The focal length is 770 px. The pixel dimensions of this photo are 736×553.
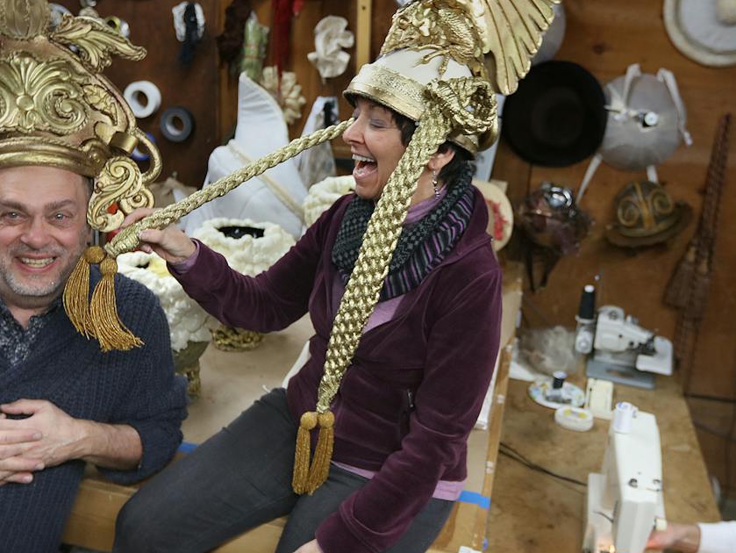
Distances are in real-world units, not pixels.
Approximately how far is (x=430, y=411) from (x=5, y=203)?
0.79 m

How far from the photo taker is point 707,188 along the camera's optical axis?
3107 mm

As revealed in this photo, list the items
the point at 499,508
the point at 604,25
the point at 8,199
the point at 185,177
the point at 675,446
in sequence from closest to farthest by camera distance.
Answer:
1. the point at 8,199
2. the point at 499,508
3. the point at 675,446
4. the point at 604,25
5. the point at 185,177

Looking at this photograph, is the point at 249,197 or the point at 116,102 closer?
the point at 116,102

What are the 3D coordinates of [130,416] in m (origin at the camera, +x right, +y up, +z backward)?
(-0.46, -0.27, -1.47)

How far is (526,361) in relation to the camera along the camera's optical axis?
2.93 meters

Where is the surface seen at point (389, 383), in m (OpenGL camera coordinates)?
(0.04, -0.20, -1.45)

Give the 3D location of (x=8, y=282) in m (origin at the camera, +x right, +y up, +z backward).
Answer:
(-0.60, -0.01, -1.26)

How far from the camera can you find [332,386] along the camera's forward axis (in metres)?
1.33

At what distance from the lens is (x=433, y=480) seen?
53.5 inches

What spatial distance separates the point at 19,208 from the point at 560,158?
2352mm

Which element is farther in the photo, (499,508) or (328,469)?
(499,508)

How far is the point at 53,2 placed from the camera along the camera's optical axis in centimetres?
343

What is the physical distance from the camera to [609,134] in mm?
3071

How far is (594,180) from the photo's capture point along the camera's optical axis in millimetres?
3176

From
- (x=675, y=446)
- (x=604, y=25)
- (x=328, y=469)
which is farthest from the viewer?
(x=604, y=25)

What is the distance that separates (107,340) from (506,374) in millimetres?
1564

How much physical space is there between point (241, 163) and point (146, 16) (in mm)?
1051

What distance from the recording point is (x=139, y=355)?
4.70 ft

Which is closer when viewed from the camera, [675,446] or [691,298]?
[675,446]

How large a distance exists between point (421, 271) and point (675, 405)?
5.91 feet

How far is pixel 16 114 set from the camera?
3.92ft

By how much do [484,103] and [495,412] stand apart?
115 cm
